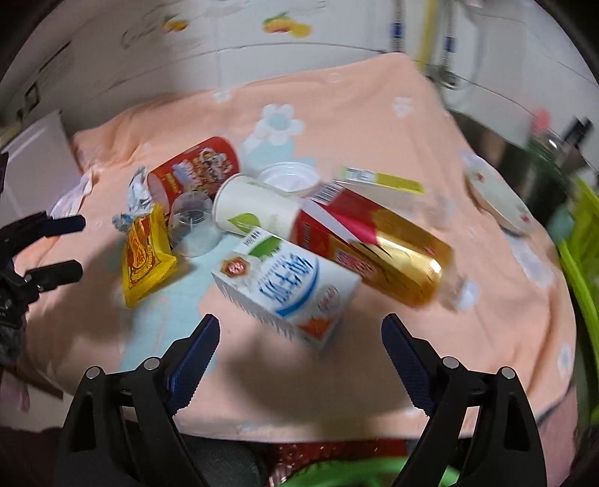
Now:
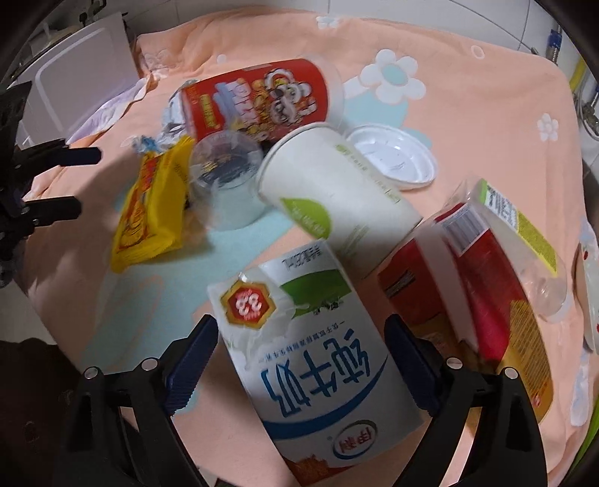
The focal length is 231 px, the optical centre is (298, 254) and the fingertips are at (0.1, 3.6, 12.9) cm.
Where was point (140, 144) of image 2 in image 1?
[120, 219]
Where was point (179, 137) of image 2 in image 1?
[151, 207]
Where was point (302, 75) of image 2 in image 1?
[219, 148]
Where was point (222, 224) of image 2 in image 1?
[197, 252]
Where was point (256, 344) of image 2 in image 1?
[250, 280]
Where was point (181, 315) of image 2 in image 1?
[189, 310]
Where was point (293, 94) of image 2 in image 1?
[217, 162]
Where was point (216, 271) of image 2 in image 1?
[203, 277]
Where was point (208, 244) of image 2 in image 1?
[192, 266]
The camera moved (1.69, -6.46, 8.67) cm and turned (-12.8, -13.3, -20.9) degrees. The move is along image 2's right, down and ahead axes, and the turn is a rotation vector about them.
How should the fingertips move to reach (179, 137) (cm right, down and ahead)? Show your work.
Match in image 1: (151, 207)
Lens distortion: too large to triangulate
Depth ≈ 16.3 cm
Right of the camera ≈ -10.4 cm
Down from the camera ≈ -10.2 cm
From the fingertips = (right, down, depth) - fingertips = (-10.4, -10.2, 16.3) - (0.1, 3.6, 12.9) = (-10.5, -13.8, 3.4) cm
Between the fingers? no
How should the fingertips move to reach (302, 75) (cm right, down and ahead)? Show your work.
Match in image 1: (219, 148)
Lens distortion: too large to triangulate
Depth ≈ 13.4 cm
Right of the camera ≈ 0.3 cm
Down from the camera ≈ -13.4 cm
From the fingertips = (right, down, depth) - fingertips = (0.3, -13.4, 13.4) - (0.1, 3.6, 12.9) = (0.2, -17.0, 0.5) cm
Between the fingers? no
